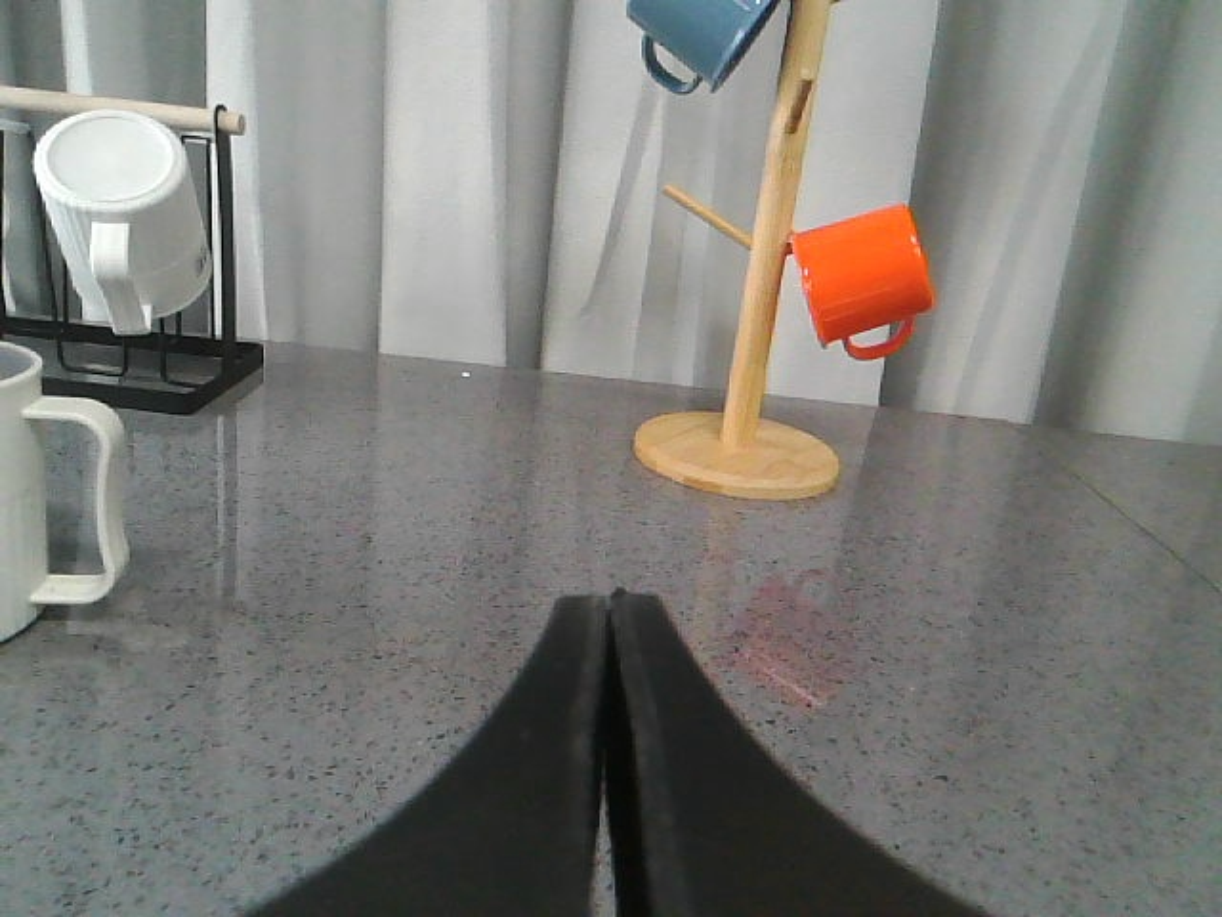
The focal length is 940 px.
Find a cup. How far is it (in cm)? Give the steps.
Pixel: (111, 172)
Endpoints: (60, 240), (194, 197)
Span in the image = sqrt((194 - 60)^2 + (240 - 197)^2) = 141 px
True span ≈ 7.7 cm
Depth = focal length * true span / span in the image = 940 * 7.7 / 141 = 51.3 cm
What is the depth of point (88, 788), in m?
0.274
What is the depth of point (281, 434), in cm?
56.6
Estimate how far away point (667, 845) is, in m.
0.063
